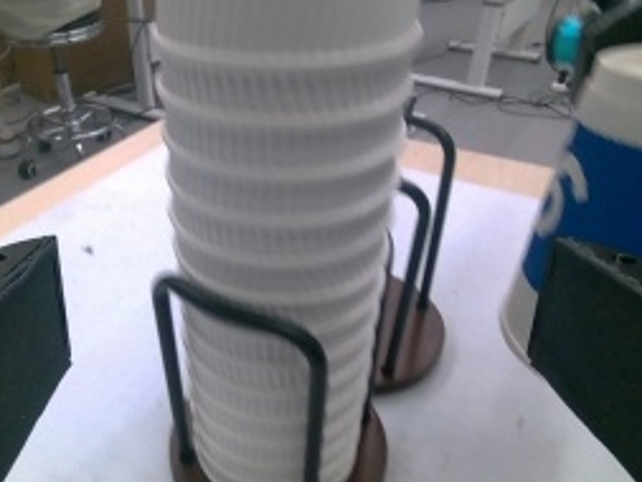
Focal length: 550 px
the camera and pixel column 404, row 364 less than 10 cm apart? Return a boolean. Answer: false
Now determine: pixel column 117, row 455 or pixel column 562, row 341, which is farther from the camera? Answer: pixel column 117, row 455
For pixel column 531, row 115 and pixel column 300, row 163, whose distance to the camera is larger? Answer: pixel column 531, row 115
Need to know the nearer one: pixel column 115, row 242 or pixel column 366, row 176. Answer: pixel column 366, row 176
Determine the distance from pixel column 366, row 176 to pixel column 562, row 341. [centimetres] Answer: about 8.8 cm
